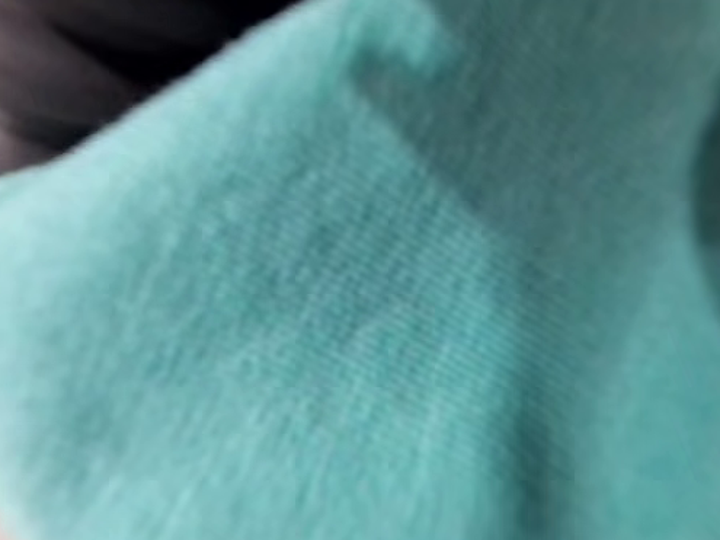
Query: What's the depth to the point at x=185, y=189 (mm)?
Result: Seen from the camera, the point at x=185, y=189 lies at a depth of 40 millimeters.
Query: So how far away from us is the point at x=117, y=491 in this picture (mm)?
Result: Seen from the camera, the point at x=117, y=491 lies at a depth of 40 millimeters.
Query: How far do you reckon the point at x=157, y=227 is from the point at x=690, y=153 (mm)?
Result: The point at x=690, y=153 lies at a distance from the point at x=157, y=227 of about 53 millimeters.
